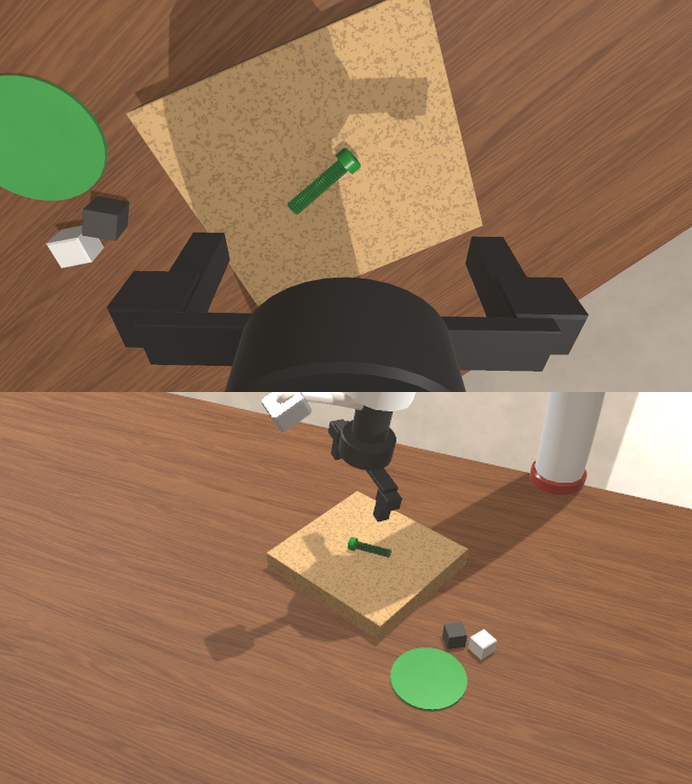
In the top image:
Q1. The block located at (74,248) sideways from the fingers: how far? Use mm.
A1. It comes to 210 mm to the left.

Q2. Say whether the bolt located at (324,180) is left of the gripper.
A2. Yes.

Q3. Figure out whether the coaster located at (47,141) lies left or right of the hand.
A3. Confirmed: left.

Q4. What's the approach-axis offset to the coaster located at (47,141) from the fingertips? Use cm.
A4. That'd be 11.6 cm.

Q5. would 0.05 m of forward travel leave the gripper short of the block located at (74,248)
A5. Yes.

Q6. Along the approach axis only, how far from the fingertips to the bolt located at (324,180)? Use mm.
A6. Estimated 104 mm.

